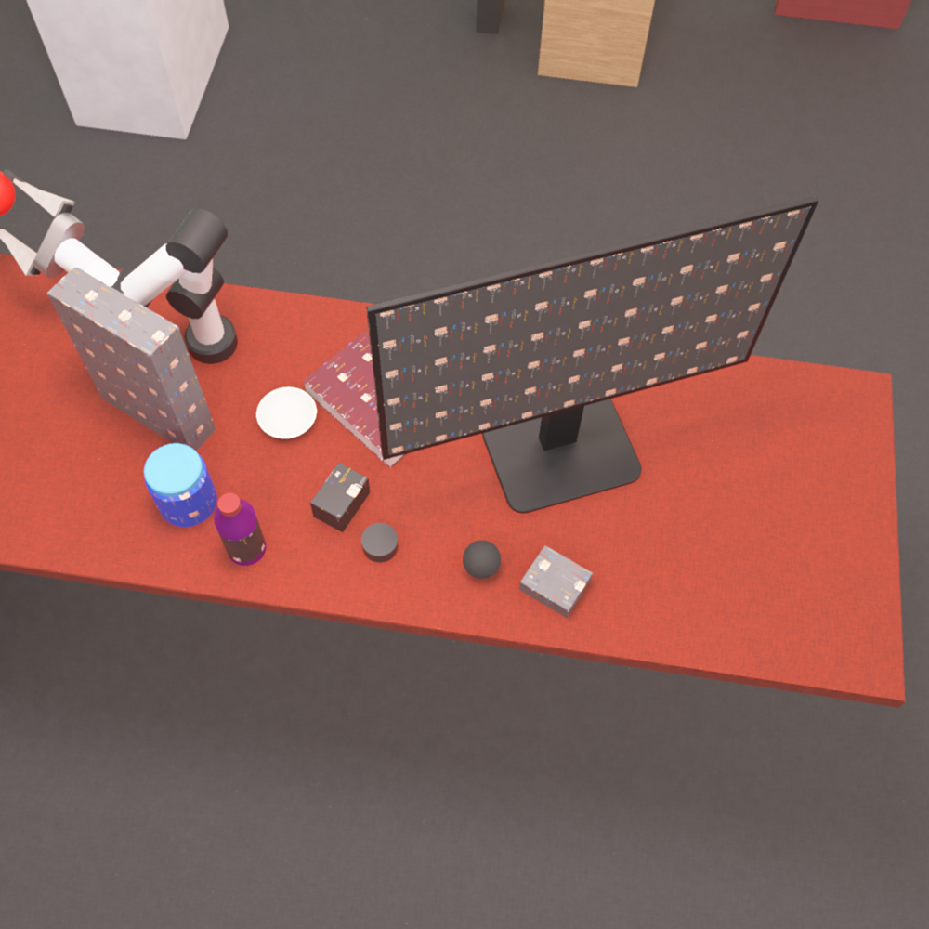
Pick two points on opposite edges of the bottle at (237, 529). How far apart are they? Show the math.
Physical size ≈ 5.5 cm
Edges: (221, 536), (257, 521)
Size in the image = √((257 - 221)² + (536 - 521)²) = 39 px
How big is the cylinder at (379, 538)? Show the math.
Physical size ≈ 5.9 cm
Edges: (379, 523), (379, 562)
Size in the image = 562 - 523 = 39 px
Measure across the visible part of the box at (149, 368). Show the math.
Physical size ≈ 25.2 cm
Edges: (55, 309), (206, 404)
Size in the image = √((206 - 55)² + (404 - 309)²) = 178 px
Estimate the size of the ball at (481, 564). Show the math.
Physical size ≈ 5.5 cm
Edges: (481, 540), (481, 578)
Size in the image = 578 - 540 = 38 px
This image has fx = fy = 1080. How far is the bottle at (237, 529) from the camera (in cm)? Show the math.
Distance = focal length × physical size / size in the image = 1080 × 5.5 / 39 = 152.3 cm
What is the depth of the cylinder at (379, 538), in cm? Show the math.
Distance = focal length × physical size / size in the image = 1080 × 5.9 / 39 = 163.4 cm
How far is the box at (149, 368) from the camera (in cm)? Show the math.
Distance = focal length × physical size / size in the image = 1080 × 25.2 / 178 = 152.9 cm
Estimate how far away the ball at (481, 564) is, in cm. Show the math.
Distance = focal length × physical size / size in the image = 1080 × 5.5 / 38 = 156.3 cm
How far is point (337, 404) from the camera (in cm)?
169.5
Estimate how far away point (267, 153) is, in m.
3.011
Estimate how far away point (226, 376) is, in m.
1.753
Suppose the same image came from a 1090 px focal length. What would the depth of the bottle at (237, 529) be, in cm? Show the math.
Distance = focal length × physical size / size in the image = 1090 × 5.5 / 39 = 153.7 cm
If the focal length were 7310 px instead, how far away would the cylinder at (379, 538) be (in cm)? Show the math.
Distance = focal length × physical size / size in the image = 7310 × 5.9 / 39 = 1105.9 cm
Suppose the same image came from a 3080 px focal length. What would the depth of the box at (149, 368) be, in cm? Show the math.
Distance = focal length × physical size / size in the image = 3080 × 25.2 / 178 = 436.0 cm
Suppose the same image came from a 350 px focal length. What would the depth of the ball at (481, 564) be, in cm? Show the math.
Distance = focal length × physical size / size in the image = 350 × 5.5 / 38 = 50.7 cm
